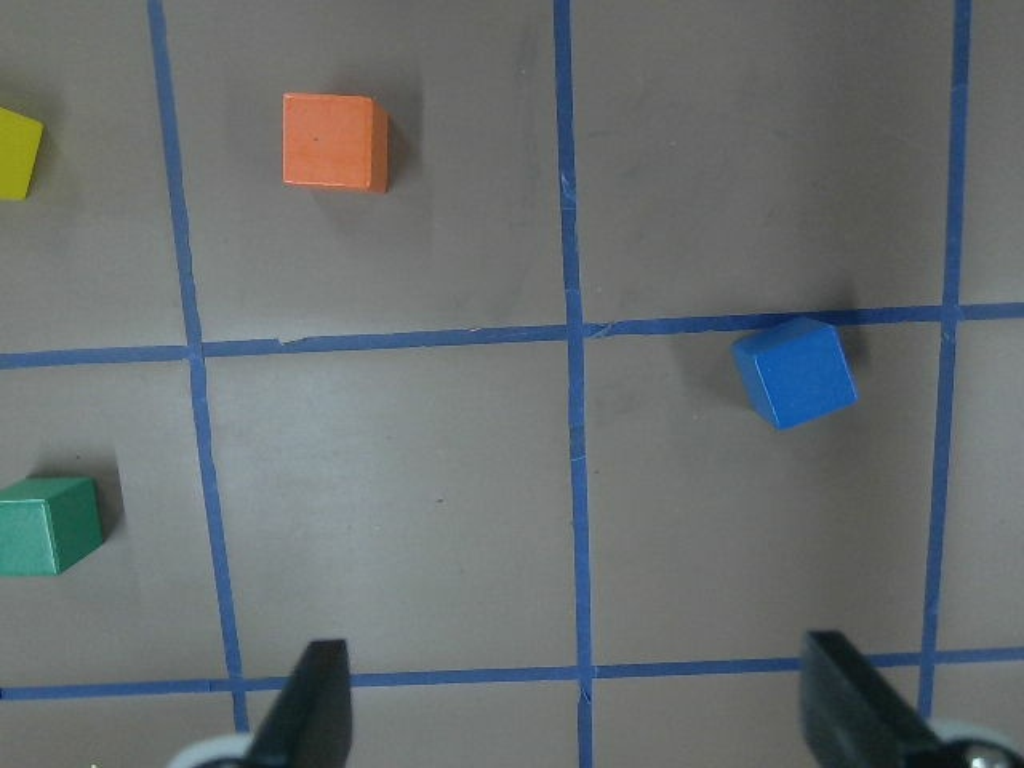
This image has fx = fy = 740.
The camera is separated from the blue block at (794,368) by 42.4 cm.
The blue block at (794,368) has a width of 5.8 cm.
